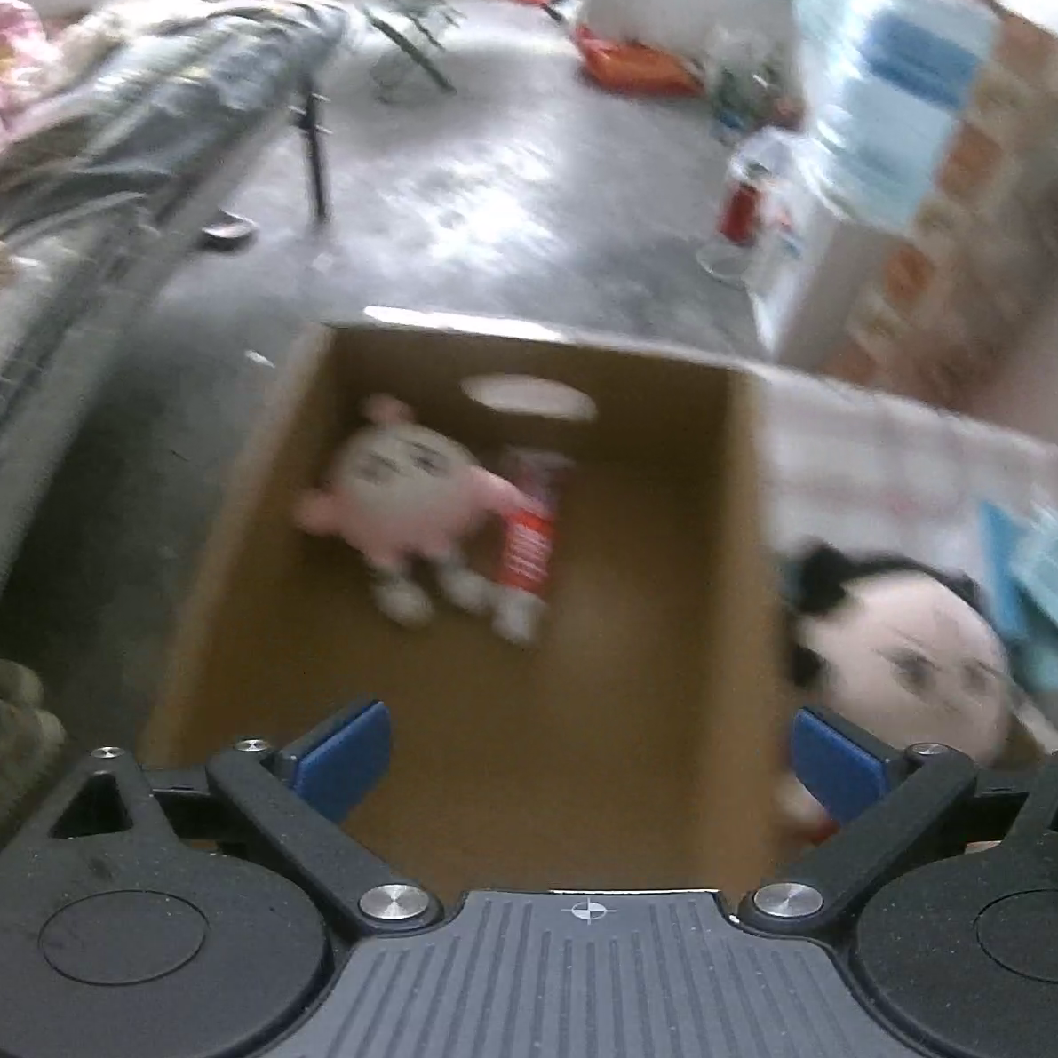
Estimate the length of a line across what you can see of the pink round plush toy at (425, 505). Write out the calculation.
Actual span ≈ 9.7 cm
Edge pixels: (374, 579), (465, 450)
Span in pixels = sqrt((465 - 374)^2 + (579 - 450)^2) = 158 px
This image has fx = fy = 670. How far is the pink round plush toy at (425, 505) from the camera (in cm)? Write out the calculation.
Depth = focal length * actual span / span in pixels = 670 * 9.7 / 158 = 41.1 cm
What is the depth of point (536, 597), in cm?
41.9
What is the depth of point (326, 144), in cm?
141.8
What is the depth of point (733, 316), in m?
1.216
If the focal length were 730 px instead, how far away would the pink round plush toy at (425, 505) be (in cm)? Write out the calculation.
Depth = focal length * actual span / span in pixels = 730 * 9.7 / 158 = 44.8 cm
